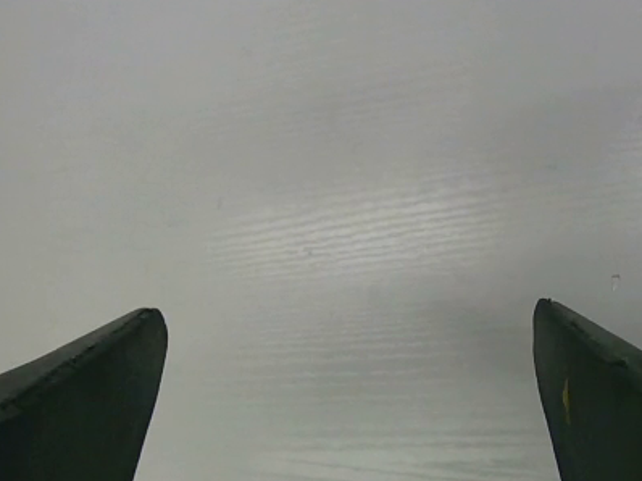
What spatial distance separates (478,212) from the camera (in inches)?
9.17

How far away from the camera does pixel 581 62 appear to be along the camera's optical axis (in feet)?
0.710

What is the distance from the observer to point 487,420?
0.231 metres

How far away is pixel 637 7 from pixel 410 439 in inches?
6.95

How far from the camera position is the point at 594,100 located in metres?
0.214

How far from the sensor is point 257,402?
27.6cm

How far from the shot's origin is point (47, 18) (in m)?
0.336

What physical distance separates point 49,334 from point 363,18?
0.725 ft

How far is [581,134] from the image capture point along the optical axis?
21.6cm

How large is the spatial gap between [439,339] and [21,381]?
166 millimetres

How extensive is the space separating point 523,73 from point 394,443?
0.486ft

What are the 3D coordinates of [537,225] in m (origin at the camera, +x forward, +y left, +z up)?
(0.223, -0.078, 0.005)

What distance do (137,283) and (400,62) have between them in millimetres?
159

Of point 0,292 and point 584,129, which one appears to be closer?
point 584,129

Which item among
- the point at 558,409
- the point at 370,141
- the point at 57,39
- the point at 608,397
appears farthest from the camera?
the point at 57,39

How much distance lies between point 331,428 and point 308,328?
0.136ft

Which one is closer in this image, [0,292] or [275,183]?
[275,183]

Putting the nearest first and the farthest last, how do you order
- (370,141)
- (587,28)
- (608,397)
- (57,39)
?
(608,397) < (587,28) < (370,141) < (57,39)

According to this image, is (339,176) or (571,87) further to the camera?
(339,176)

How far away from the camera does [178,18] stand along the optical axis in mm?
297

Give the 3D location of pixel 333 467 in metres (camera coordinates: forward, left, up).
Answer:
(0.260, -0.005, -0.092)

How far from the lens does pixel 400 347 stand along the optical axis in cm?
24.7

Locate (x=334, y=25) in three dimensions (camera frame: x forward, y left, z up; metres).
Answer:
(0.261, -0.006, 0.088)
